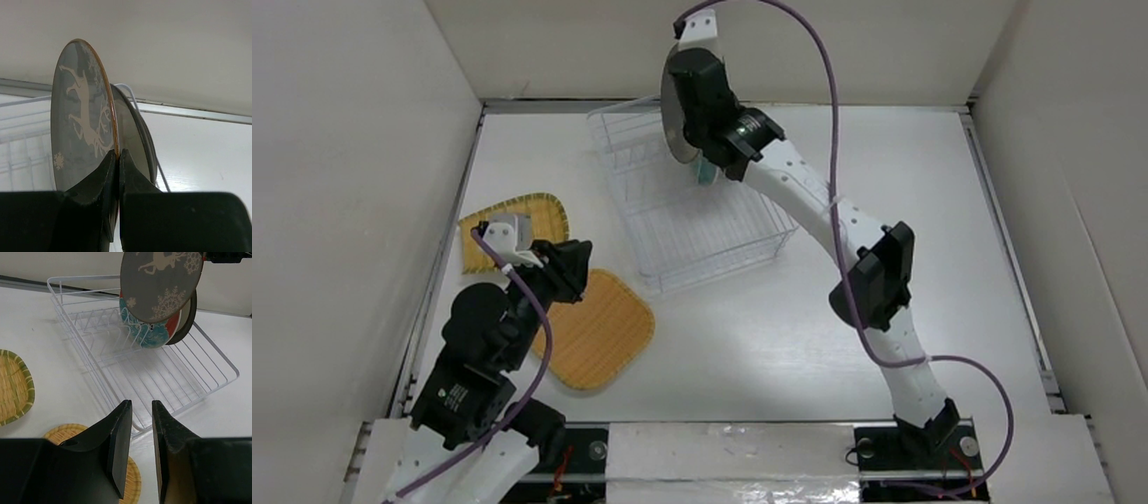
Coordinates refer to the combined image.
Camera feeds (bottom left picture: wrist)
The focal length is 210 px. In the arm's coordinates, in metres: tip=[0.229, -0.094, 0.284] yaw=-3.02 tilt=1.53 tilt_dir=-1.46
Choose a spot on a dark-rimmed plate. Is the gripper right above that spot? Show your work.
Dark-rimmed plate: at (189, 317)
Where the gripper would land: (96, 480)
Offset right in the picture ≈ 0.145 m
Offset up in the picture ≈ 0.326 m
Picture right, in the arm's axes = (cos(yaw), sin(yaw)) = (cos(-3.02), sin(-3.02)) = (-0.993, -0.121)
Picture up, in the arm's axes = (-sin(yaw), cos(yaw)) = (0.121, -0.993)
Move = offset right · picture right + offset up · picture up = 0.145 · (-0.993, -0.121) + 0.326 · (0.121, -0.993) = (-0.105, -0.341) m
Goal = tip + move = (0.229, -0.094) + (-0.105, -0.341) = (0.124, -0.435) m
Distance to move = √((-0.105)² + (-0.341)²) = 0.357 m
Lined up (within 0.02 m)? 0.357 ≥ 0.02, so no
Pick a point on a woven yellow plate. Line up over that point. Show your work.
Woven yellow plate: at (66, 434)
Where the gripper would land: (96, 480)
Offset right in the picture ≈ -0.067 m
Offset up in the picture ≈ 0.070 m
Picture right, in the arm's axes = (cos(yaw), sin(yaw)) = (cos(-3.02), sin(-3.02)) = (-0.993, -0.121)
Picture up, in the arm's axes = (-sin(yaw), cos(yaw)) = (0.121, -0.993)
Move = offset right · picture right + offset up · picture up = -0.067 · (-0.993, -0.121) + 0.070 · (0.121, -0.993) = (0.075, -0.061) m
Goal = tip + move = (0.229, -0.094) + (0.075, -0.061) = (0.304, -0.155) m
Distance to move = √(0.075² + (-0.061)²) = 0.097 m
Lined up before the move (within 0.02 m)? 0.097 ≥ 0.02, so no
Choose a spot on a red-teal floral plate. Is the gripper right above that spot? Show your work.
Red-teal floral plate: at (154, 333)
Where the gripper would land: (96, 480)
Offset right in the picture ≈ 0.083 m
Offset up in the picture ≈ 0.317 m
Picture right, in the arm's axes = (cos(yaw), sin(yaw)) = (cos(-3.02), sin(-3.02)) = (-0.993, -0.121)
Picture up, in the arm's axes = (-sin(yaw), cos(yaw)) = (0.121, -0.993)
Move = offset right · picture right + offset up · picture up = 0.083 · (-0.993, -0.121) + 0.317 · (0.121, -0.993) = (-0.044, -0.325) m
Goal = tip + move = (0.229, -0.094) + (-0.044, -0.325) = (0.185, -0.419) m
Distance to move = √((-0.044)² + (-0.325)²) = 0.328 m
Lined up (within 0.02 m)? 0.328 ≥ 0.02, so no
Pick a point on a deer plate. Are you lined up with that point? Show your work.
Deer plate: at (160, 284)
Where the gripper would land: (96, 480)
Offset right in the picture ≈ 0.050 m
Offset up in the picture ≈ 0.309 m
Picture right, in the arm's axes = (cos(yaw), sin(yaw)) = (cos(-3.02), sin(-3.02)) = (-0.993, -0.121)
Picture up, in the arm's axes = (-sin(yaw), cos(yaw)) = (0.121, -0.993)
Move = offset right · picture right + offset up · picture up = 0.050 · (-0.993, -0.121) + 0.309 · (0.121, -0.993) = (-0.012, -0.313) m
Goal = tip + move = (0.229, -0.094) + (-0.012, -0.313) = (0.217, -0.407) m
Distance to move = √((-0.012)² + (-0.313)²) = 0.313 m
Lined up (within 0.02 m)? 0.313 ≥ 0.02, so no
